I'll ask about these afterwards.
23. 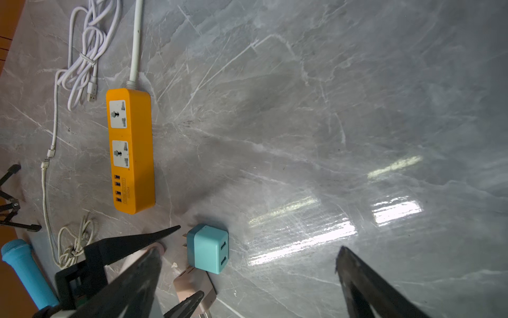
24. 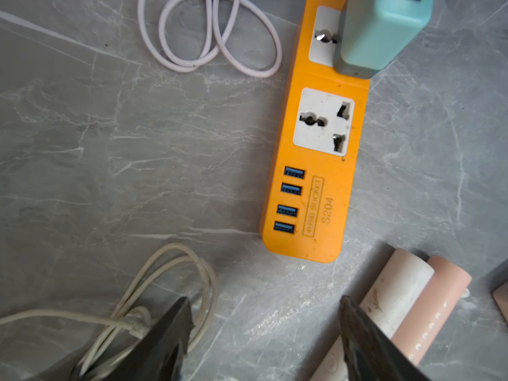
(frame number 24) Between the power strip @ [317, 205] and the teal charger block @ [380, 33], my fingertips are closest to the power strip.
